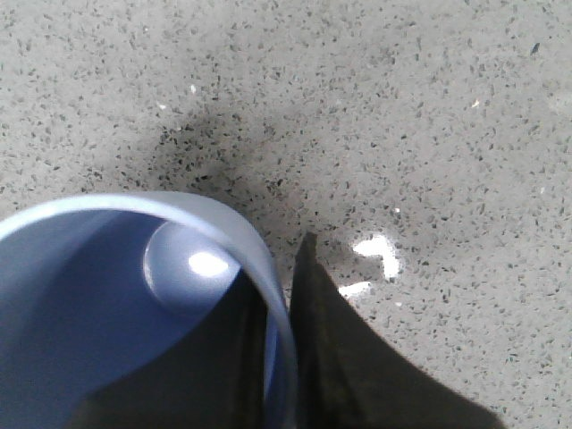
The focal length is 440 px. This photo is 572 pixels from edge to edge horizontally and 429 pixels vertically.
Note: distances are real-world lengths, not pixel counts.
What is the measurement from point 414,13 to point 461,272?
116 mm

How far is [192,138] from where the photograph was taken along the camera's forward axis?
0.195 metres

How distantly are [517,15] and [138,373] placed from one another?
20.7 cm

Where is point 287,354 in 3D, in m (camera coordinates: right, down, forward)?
(0.000, 0.033, 0.090)

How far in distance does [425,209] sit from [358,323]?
11.9cm

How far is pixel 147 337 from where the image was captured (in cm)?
16.6

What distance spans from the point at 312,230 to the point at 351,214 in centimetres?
1.9

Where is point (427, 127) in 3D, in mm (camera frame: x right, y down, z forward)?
(62, -30, 195)

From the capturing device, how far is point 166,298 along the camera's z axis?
19.3 centimetres

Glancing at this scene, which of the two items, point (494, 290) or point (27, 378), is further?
point (494, 290)

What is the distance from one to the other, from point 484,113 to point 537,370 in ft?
0.381

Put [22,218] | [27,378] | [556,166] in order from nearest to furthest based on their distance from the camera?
1. [22,218]
2. [27,378]
3. [556,166]

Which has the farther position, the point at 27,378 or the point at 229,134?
the point at 229,134

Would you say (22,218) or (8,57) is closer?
(22,218)

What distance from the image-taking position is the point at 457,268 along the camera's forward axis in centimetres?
19.5

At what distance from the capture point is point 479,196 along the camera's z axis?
195mm

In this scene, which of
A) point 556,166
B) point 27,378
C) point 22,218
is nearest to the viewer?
point 22,218

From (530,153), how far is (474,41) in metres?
0.055

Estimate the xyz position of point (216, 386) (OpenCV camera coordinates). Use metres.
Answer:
(-0.010, 0.027, 0.062)

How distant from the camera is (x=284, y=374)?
3.64 inches

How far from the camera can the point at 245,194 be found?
19.6cm

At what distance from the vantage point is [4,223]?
8.9 centimetres

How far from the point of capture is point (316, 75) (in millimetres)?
195
